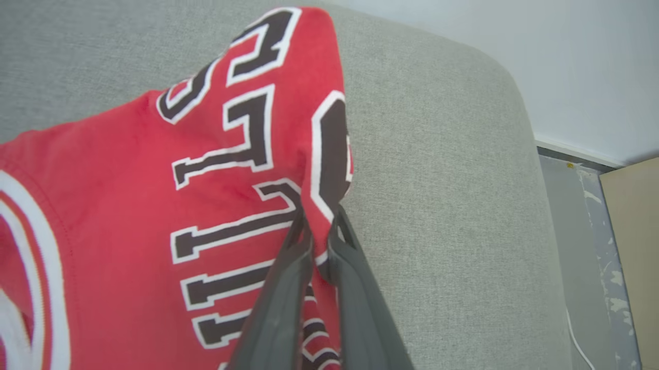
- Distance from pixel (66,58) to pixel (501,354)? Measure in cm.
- approximately 39.4 centimeters
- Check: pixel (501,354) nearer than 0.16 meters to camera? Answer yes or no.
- no
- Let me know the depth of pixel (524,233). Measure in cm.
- approximately 23.6 centimeters
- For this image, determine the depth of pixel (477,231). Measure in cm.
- approximately 21.9 centimeters
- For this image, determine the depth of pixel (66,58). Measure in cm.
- approximately 16.5 centimeters
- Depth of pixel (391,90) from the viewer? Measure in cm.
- approximately 23.7 centimeters
